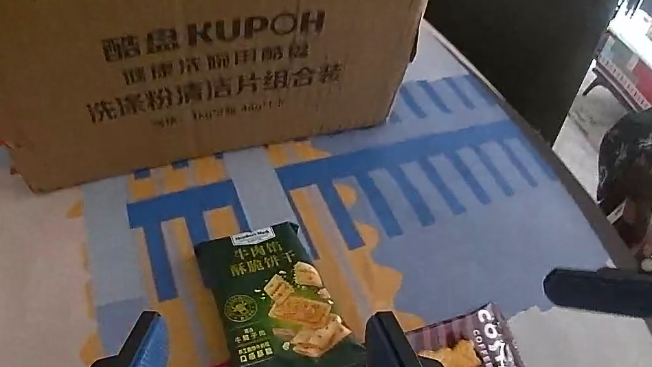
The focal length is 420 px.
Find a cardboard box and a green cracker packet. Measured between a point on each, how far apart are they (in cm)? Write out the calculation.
Cardboard box: at (143, 16), depth ≈ 15.8 cm
Green cracker packet: at (288, 339), depth ≈ 15.8 cm
Offset in the image plane ≈ 14.4 cm
Depth offset = 15.8 − 15.8 = 0.0 cm
Total distance = √(offset in the image plane² + depth offset²) = √(14.4² + 0.0²) = 14.4 cm
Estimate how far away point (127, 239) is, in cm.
21.5
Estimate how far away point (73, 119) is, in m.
0.191
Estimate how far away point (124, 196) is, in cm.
23.1
